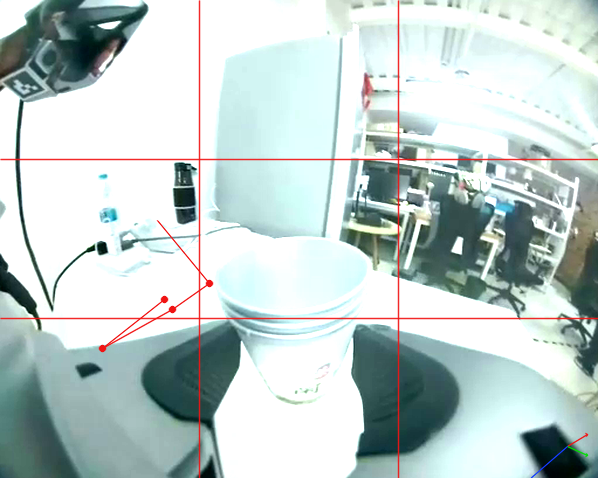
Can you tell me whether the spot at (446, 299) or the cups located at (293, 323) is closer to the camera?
the cups located at (293, 323)

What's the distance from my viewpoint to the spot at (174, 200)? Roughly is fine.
about 67 cm

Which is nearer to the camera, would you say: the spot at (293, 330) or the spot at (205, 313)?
the spot at (293, 330)

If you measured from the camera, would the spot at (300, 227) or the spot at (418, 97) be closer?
the spot at (300, 227)

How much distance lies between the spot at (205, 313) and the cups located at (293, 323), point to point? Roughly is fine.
about 29 cm

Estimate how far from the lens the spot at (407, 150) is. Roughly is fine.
about 271 cm

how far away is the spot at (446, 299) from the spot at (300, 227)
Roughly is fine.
about 49 cm

